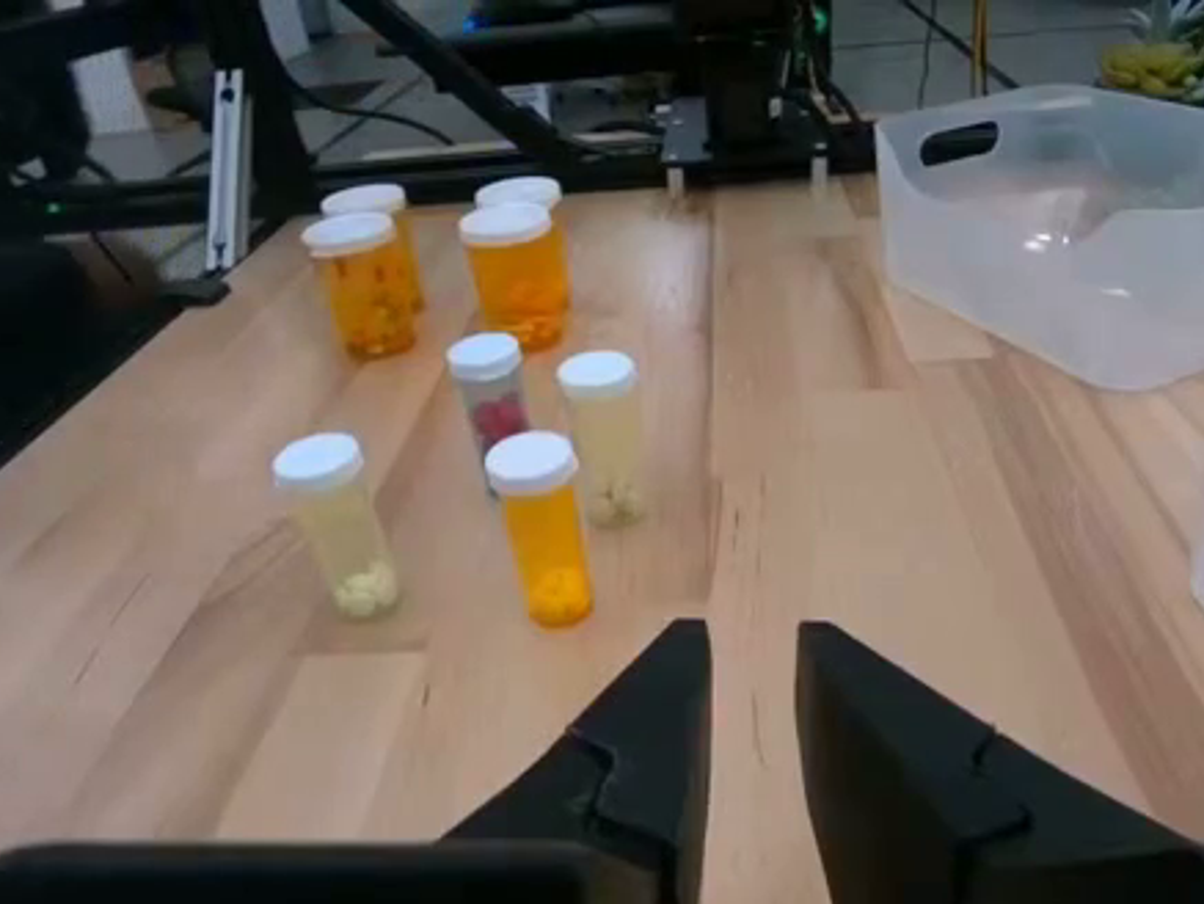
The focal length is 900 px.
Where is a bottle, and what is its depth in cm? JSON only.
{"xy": [318, 467], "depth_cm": 27.5}
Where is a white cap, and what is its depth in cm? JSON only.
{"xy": [533, 464], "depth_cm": 26.4}
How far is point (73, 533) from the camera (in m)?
0.364
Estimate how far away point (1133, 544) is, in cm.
30.8
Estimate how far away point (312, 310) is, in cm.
54.5
